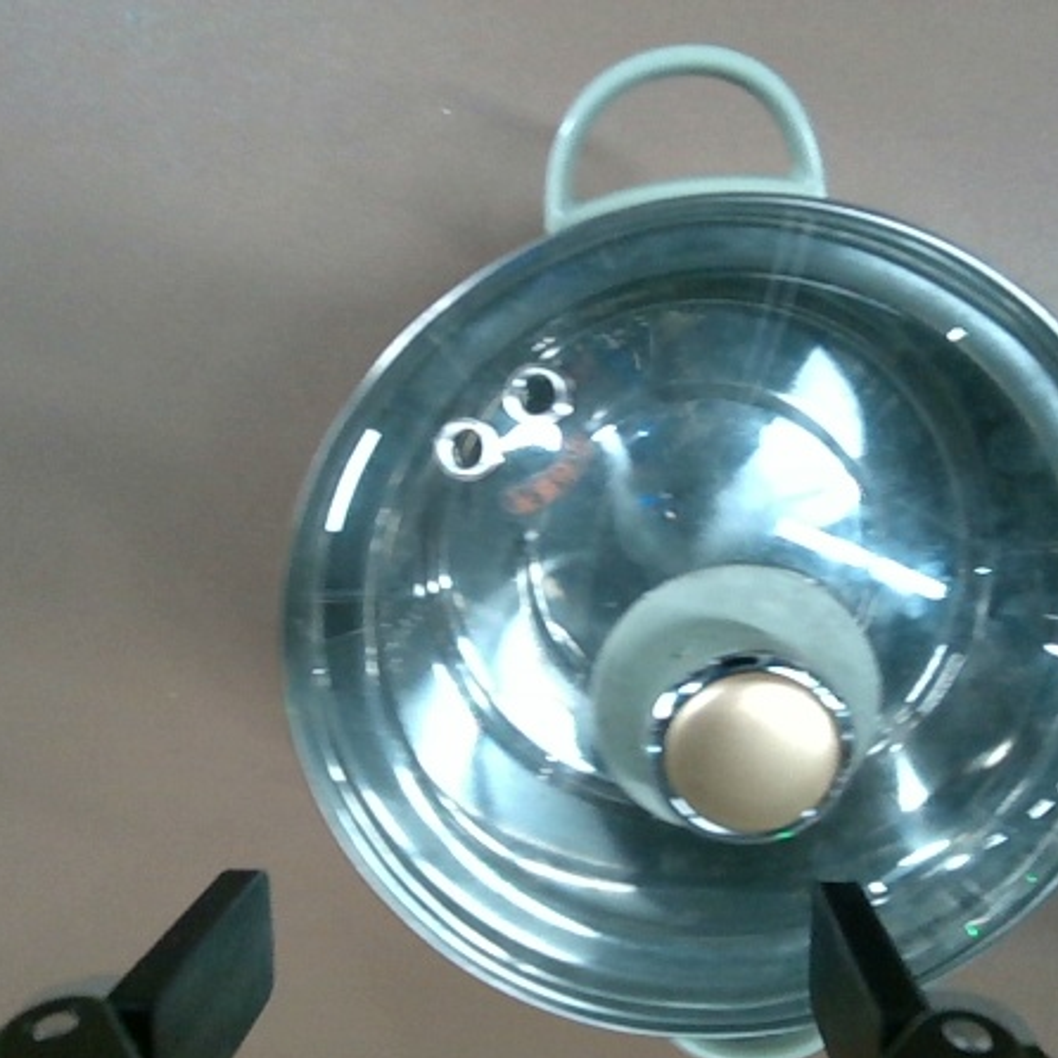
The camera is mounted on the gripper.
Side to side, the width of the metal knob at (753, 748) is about 3.6 centimeters.
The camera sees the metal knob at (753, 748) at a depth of 19.0 centimeters.
